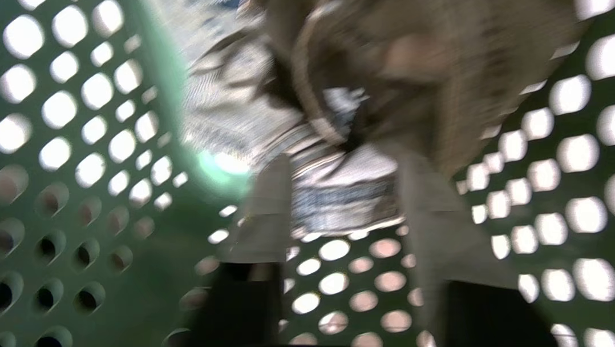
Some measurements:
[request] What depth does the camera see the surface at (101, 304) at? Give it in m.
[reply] Around 0.222 m.
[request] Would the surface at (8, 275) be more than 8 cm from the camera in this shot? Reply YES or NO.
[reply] YES.
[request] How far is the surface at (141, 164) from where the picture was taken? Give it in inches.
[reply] The surface at (141, 164) sits about 10.6 in away.
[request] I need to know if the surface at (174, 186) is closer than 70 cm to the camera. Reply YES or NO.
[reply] YES.
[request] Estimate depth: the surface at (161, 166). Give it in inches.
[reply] 11.4 in, roughly.
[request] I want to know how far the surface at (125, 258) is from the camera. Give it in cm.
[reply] It's roughly 24.8 cm from the lens.
